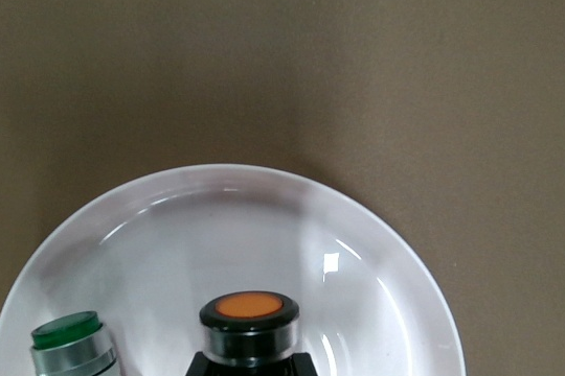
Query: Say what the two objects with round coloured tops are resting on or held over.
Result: They are in or just above a round white plate.
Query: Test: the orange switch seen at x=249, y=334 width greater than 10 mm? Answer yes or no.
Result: yes
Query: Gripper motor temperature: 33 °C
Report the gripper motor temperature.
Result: The gripper motor temperature is 33 °C.
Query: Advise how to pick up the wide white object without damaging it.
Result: grip the rim gently and keep it level
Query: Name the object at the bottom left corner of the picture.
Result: a green-topped push button
